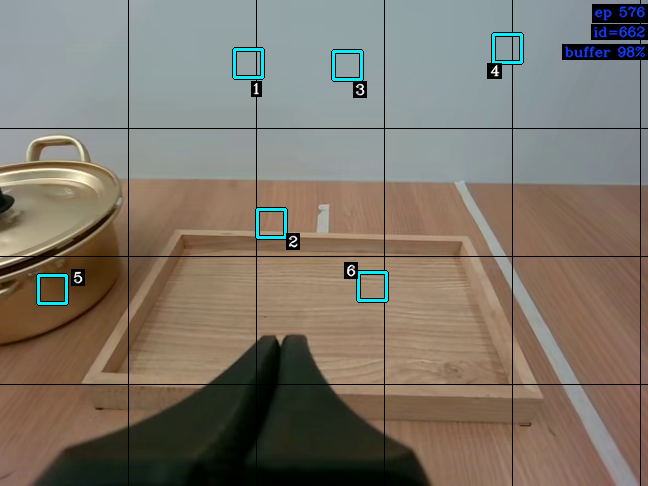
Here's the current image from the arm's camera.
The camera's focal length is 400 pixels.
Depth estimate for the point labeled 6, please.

Roughly 0.314 m.

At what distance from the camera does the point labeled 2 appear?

Roughly 0.404 m.

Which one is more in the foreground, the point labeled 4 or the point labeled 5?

The point labeled 5.

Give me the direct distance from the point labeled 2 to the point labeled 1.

Roughly 0.166 m.

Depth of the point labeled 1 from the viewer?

Roughly 0.401 m.

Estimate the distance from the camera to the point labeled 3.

Roughly 0.401 m.

